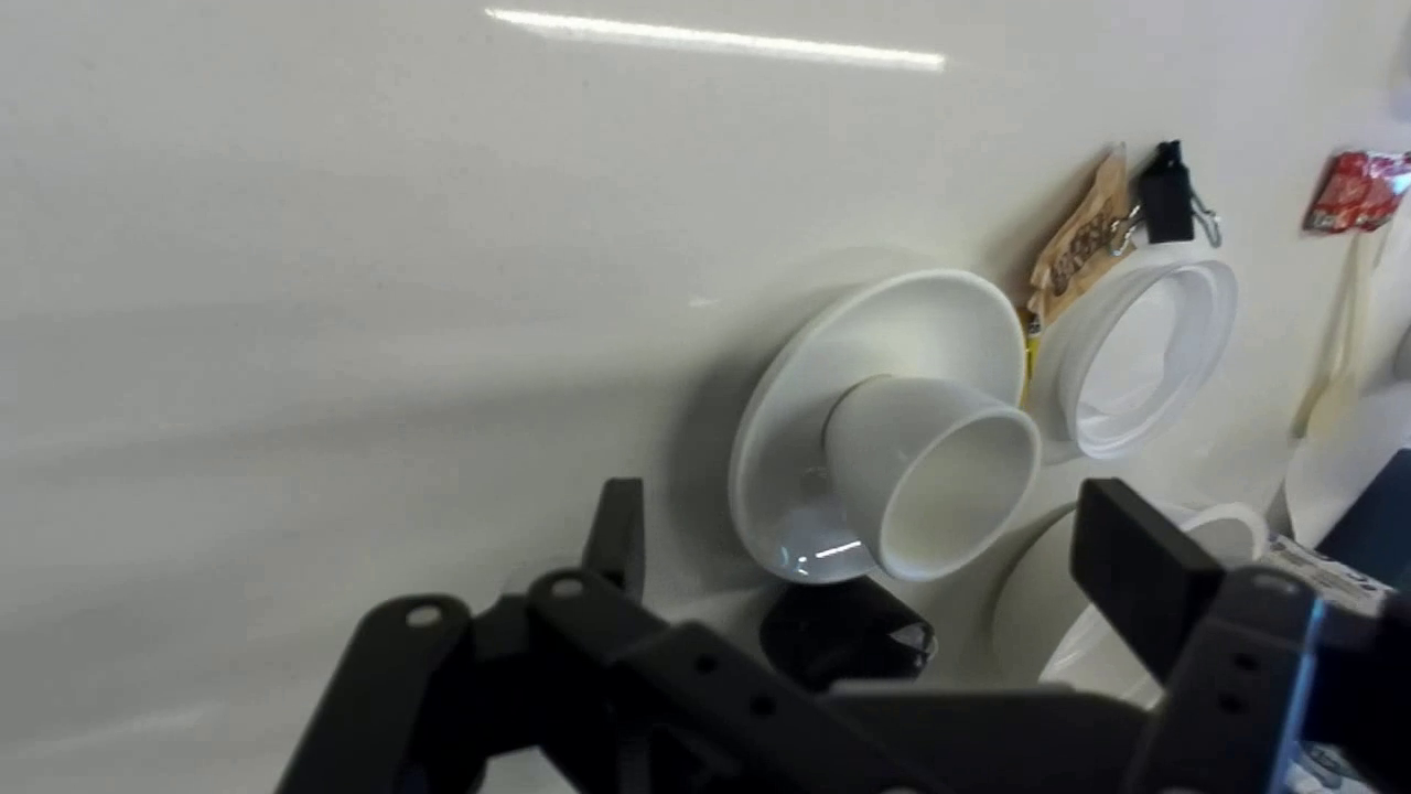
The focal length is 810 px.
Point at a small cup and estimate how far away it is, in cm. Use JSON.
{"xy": [928, 444], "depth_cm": 22.2}
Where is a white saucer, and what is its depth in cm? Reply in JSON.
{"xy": [923, 326], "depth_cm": 26.3}
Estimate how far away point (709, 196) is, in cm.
21.6
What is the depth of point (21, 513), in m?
0.174
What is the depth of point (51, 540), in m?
0.180
